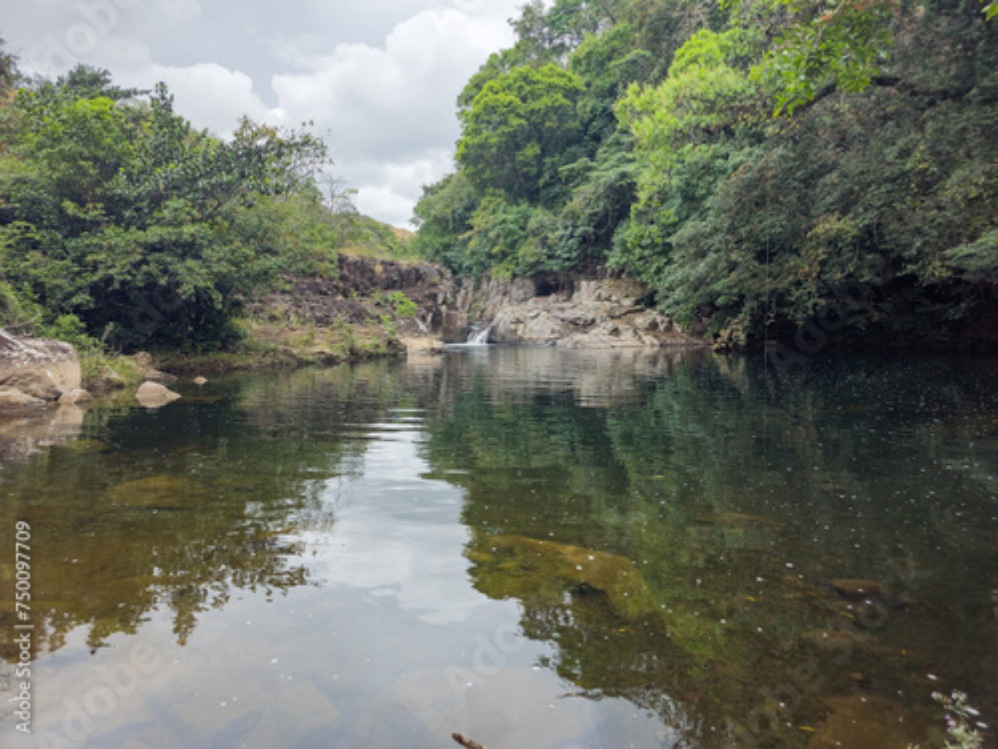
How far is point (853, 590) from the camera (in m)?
4.238
